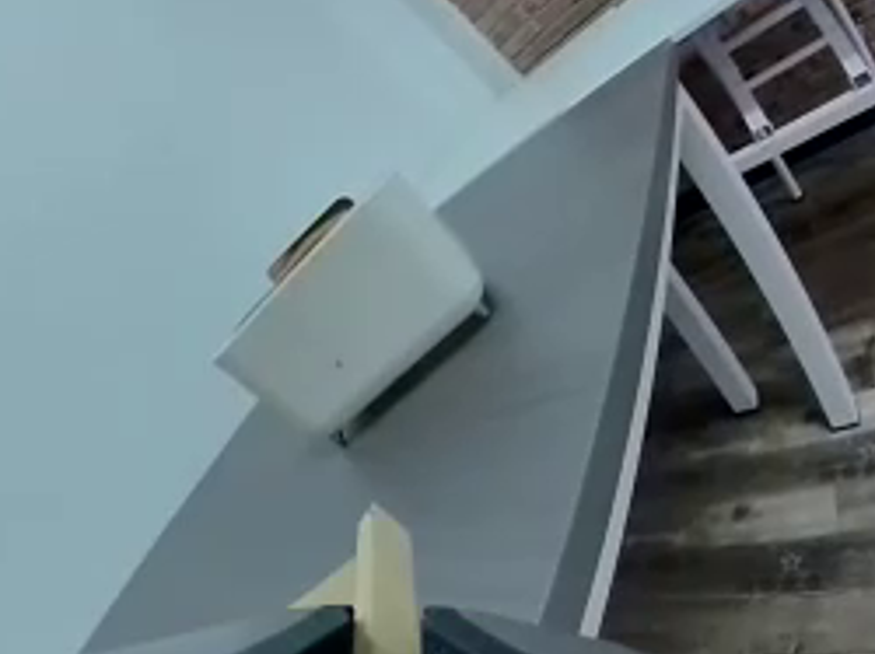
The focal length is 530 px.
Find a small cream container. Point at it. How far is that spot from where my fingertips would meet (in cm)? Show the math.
Where the fingertips would meet: at (370, 619), depth: about 10.7 cm
Small cream container: at (348, 320), depth: about 37.8 cm
Forward = object depth - fingertip depth = 37.8 - 10.7 = 27.1 cm
Right of the fingertips: about -3.3 cm
Down from the fingertips: about -9.0 cm
Straight-line distance = sqrt(forward^2 + right^2 + down^2) = sqrt(27.1^2 + (-3.3)^2 + (-9.0)^2) = 28.7 cm
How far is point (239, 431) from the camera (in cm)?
87.7
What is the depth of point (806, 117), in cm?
61.8
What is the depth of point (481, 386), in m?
0.327
